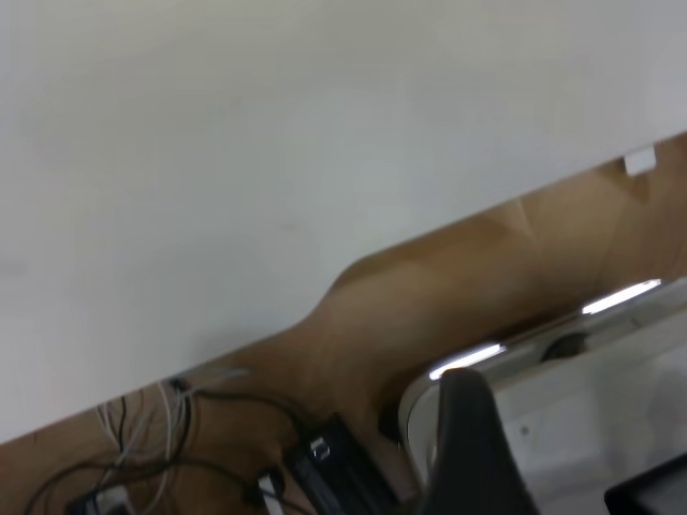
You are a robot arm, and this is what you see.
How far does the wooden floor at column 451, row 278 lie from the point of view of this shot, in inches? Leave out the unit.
31.1

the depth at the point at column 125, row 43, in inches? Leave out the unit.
17.1

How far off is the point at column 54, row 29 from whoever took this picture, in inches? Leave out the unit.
17.0

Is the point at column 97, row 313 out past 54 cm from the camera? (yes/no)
no

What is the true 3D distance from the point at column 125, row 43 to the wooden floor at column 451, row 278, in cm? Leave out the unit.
47.4

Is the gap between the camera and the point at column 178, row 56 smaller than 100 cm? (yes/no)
yes

